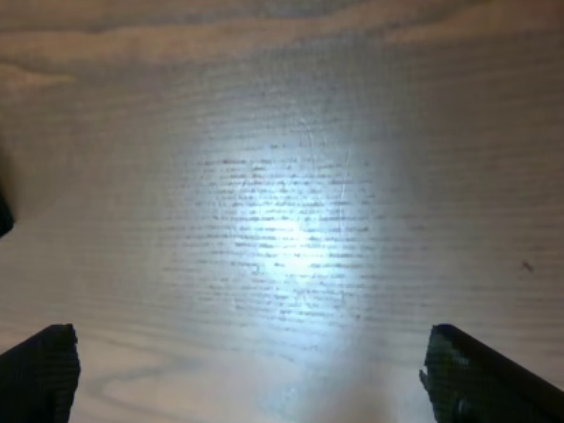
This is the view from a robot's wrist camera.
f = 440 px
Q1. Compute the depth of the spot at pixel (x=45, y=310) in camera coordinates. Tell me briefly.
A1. The camera is separated from the spot at pixel (x=45, y=310) by 292 millimetres.

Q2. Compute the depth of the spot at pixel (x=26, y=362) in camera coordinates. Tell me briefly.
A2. The camera is separated from the spot at pixel (x=26, y=362) by 78 millimetres.

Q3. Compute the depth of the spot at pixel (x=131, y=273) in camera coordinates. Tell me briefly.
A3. The camera is separated from the spot at pixel (x=131, y=273) by 256 millimetres.

